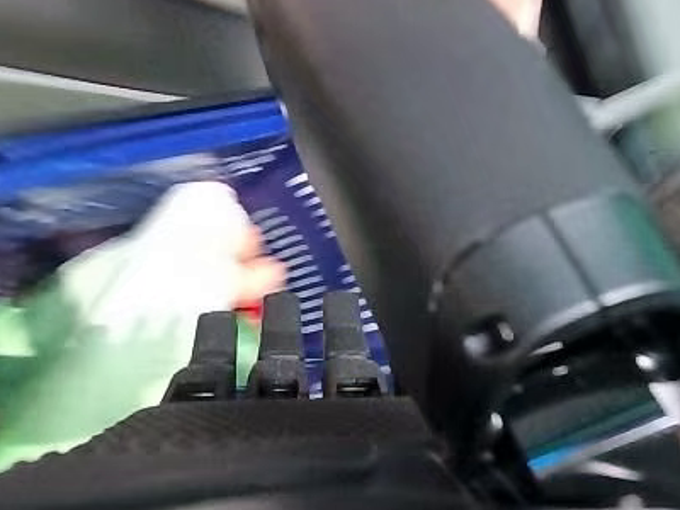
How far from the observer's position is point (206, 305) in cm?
52.9

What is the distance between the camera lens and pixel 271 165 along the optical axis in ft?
1.828

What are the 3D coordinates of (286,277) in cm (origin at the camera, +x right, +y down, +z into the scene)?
(-6.3, 2.6, 60.8)

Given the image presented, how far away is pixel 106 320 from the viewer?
462mm

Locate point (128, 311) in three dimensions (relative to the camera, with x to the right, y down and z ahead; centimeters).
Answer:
(-19.6, 5.2, 47.4)

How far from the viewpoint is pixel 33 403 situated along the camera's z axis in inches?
16.58

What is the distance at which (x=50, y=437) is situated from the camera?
41.3cm

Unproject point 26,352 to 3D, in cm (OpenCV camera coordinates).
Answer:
(-26.2, 8.2, 42.7)

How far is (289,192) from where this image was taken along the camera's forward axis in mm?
587

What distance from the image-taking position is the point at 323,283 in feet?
1.959

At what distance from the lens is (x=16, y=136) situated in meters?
0.327

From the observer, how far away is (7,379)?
417 millimetres
